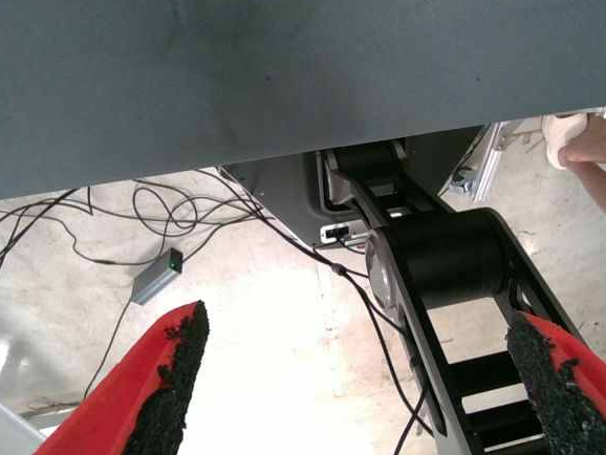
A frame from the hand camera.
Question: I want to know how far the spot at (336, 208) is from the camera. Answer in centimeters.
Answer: Close to 94.2 cm.

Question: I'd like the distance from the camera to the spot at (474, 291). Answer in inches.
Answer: Estimated at 19.9 in.

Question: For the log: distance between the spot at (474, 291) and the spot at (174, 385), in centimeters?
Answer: I get 49.8 cm.

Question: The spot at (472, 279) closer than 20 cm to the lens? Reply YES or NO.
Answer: NO

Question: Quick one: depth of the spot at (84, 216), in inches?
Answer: Depth: 48.7 in.

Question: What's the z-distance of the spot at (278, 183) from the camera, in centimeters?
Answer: Estimated at 89.9 cm.

